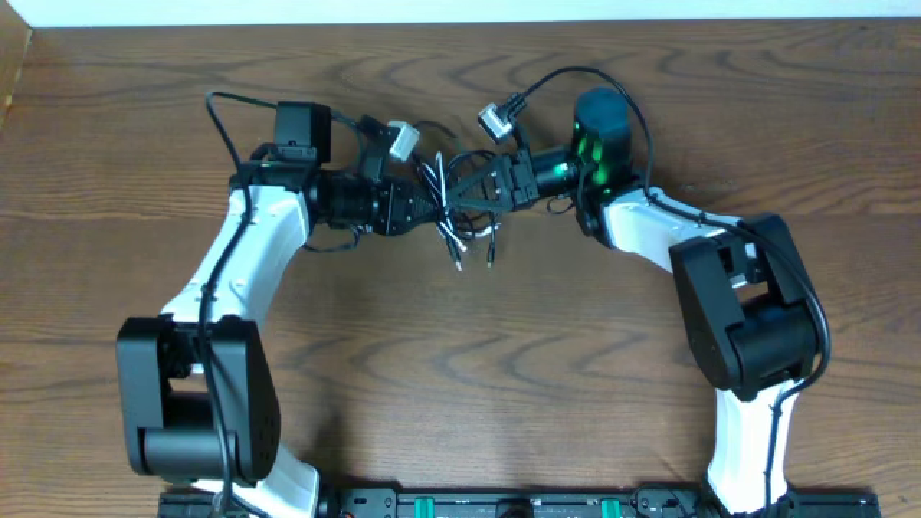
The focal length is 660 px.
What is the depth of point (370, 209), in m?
0.738
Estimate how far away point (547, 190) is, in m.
0.770
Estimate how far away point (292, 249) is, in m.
0.598
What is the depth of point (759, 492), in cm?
64.2
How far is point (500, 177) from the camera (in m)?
0.774
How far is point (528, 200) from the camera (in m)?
0.739
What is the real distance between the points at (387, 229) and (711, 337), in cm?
36.1
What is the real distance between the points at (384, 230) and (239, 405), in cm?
31.9
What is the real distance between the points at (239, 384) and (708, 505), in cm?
52.0
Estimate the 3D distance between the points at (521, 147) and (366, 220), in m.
0.194
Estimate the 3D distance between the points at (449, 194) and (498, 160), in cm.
7.1
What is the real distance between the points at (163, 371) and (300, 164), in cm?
23.6
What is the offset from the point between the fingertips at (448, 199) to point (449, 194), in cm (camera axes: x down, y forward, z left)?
-0.5, -0.4, -0.2
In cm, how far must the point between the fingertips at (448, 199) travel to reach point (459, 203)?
1.6
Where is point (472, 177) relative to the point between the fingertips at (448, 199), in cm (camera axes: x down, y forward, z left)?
-2.5, -0.9, -2.9
